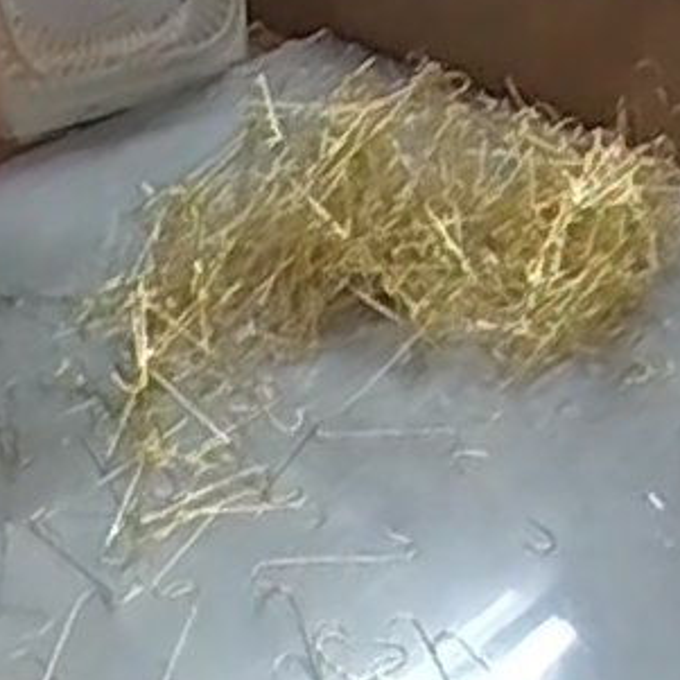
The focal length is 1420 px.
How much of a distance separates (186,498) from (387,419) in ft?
0.330

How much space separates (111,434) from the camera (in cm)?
60.4

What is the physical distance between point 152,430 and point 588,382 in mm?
200

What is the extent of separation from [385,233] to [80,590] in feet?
0.805

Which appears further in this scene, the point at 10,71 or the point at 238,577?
the point at 10,71

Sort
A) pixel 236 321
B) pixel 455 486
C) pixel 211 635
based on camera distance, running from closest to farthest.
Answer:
pixel 211 635 → pixel 455 486 → pixel 236 321

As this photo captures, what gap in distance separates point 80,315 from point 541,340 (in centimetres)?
22.1

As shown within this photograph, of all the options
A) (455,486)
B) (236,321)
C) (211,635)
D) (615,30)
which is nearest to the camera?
(211,635)

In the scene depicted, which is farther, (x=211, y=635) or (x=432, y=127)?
(x=432, y=127)

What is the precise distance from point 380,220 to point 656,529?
208mm

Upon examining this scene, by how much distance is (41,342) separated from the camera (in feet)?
2.197

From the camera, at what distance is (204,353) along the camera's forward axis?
0.647m

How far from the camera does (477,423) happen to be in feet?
2.040

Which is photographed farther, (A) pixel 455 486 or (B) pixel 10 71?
(B) pixel 10 71

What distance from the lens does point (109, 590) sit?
533 millimetres

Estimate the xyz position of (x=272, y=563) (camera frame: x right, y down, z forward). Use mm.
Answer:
(-26, 86, 547)

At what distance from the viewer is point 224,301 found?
669 mm

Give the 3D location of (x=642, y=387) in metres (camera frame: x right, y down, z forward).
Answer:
(0.139, 0.022, 0.656)

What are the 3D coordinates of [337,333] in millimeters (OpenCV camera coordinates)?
(-1, -3, 672)

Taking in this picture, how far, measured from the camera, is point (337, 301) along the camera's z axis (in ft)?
2.207

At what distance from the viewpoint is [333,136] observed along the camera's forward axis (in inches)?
27.63

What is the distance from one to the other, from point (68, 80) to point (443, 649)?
0.513m

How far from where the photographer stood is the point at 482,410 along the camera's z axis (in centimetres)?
62.9
